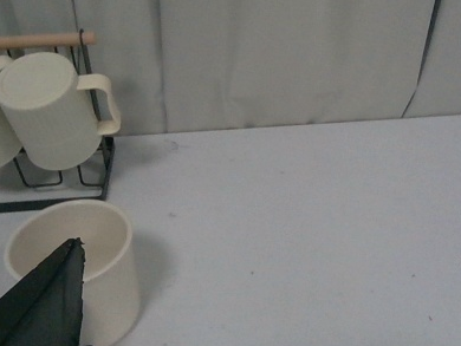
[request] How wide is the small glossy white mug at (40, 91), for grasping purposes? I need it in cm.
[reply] 10
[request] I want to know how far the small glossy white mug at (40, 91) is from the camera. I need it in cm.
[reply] 42
